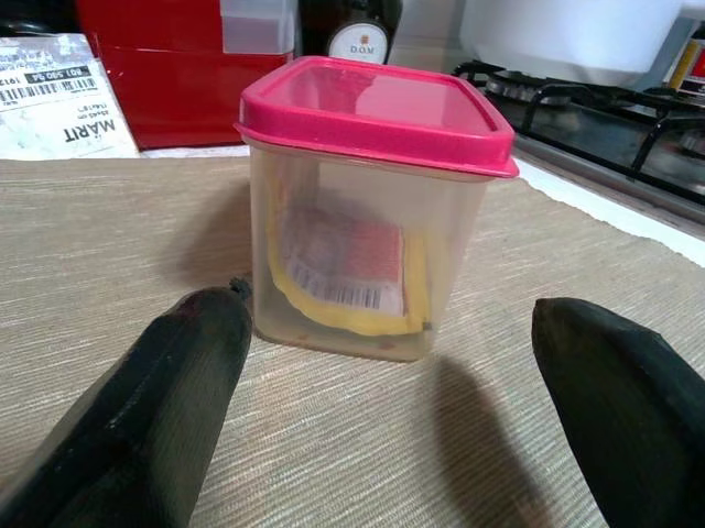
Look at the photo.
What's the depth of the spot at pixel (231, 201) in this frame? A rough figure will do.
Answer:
8 in.
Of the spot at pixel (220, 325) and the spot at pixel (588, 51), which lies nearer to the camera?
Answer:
The spot at pixel (220, 325).
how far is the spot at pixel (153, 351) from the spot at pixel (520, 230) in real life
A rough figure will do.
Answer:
7 in.
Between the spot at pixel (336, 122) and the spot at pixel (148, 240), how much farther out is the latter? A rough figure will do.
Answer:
3 in.
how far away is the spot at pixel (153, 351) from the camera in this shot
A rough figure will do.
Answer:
3 in.
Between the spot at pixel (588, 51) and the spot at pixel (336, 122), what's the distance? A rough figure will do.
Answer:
15 in.
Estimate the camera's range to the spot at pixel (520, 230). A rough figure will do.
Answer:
9 in.
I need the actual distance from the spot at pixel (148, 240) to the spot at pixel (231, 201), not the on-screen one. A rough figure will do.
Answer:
2 in.
